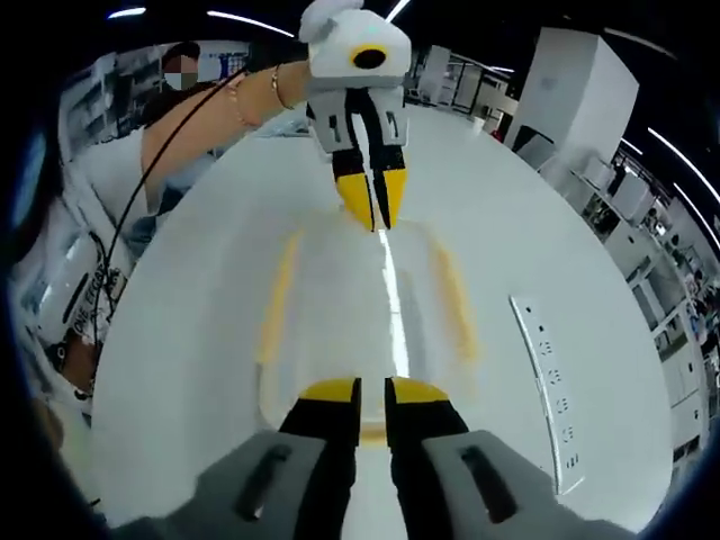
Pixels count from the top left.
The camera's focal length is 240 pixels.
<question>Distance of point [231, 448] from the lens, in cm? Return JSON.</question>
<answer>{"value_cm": 13.5}</answer>
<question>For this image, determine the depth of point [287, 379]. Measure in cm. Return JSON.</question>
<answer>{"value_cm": 19.0}</answer>
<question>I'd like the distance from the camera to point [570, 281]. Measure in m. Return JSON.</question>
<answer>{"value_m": 0.348}</answer>
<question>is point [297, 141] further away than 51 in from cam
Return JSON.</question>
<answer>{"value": false}</answer>
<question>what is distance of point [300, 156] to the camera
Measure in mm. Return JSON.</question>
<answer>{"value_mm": 483}</answer>
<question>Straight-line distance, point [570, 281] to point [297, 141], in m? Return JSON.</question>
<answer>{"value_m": 0.738}</answer>
